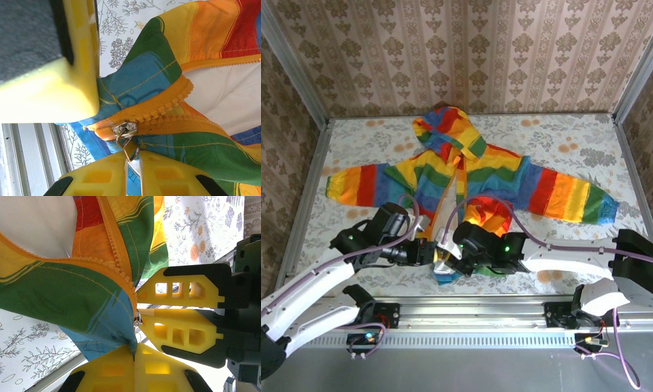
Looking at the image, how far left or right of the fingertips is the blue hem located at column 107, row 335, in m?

Left by 0.015 m.

